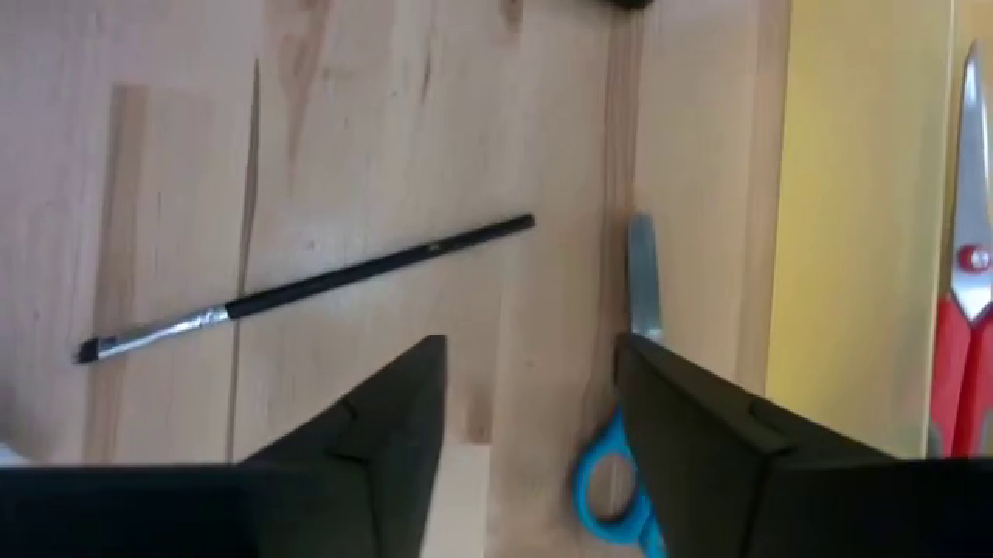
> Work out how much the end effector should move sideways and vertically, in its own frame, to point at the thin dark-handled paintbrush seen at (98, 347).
left by 13.6 centimetres, down by 2.1 centimetres
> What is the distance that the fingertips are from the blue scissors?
approximately 10.5 centimetres
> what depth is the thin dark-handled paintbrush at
approximately 15.9 centimetres
